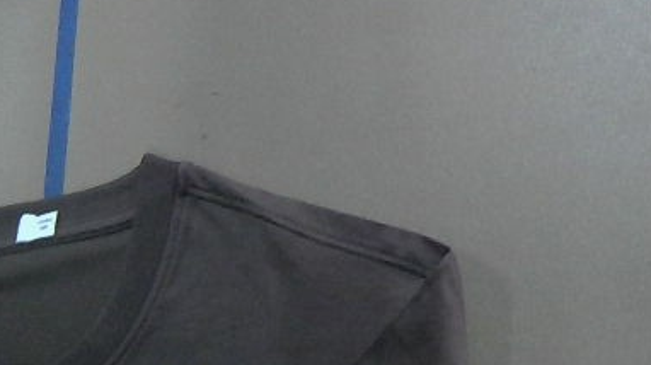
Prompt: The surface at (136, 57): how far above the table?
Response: 0.0 centimetres

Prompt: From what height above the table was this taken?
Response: 32.1 centimetres

